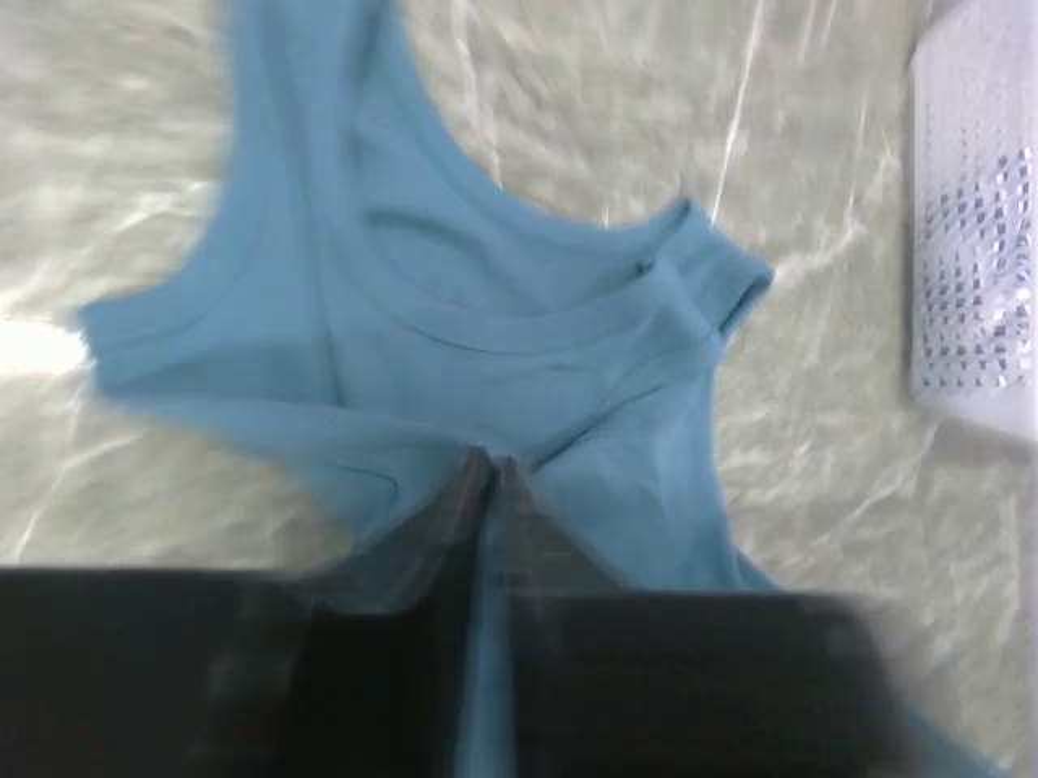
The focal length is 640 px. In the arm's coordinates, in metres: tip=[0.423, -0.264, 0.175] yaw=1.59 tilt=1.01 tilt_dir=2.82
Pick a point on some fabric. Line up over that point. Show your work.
Fabric: pixel (487, 324)
Spot straight below the gripper: (345, 445)
Offset right in the image: about 0.070 m
Offset up in the image: about 0.061 m
Image right, in the arm's axes = (cos(yaw), sin(yaw)) = (cos(1.59), sin(1.59)) = (-0.019, 1.000)
Image up, in the arm's axes = (-sin(yaw), cos(yaw)) = (-1.000, -0.019)
Move = offset right * image right + offset up * image up = 0.070 * (-0.019, 1.000) + 0.061 * (-1.000, -0.019) = (-0.062, 0.069) m
New position = tip + move = (0.423, -0.264) + (-0.062, 0.069) = (0.361, -0.195) m
Length of the move = sqrt((-0.062)^2 + 0.069^2) = 0.093 m
Already lined up (within 0.02 m)? 0.093 >= 0.02, so no
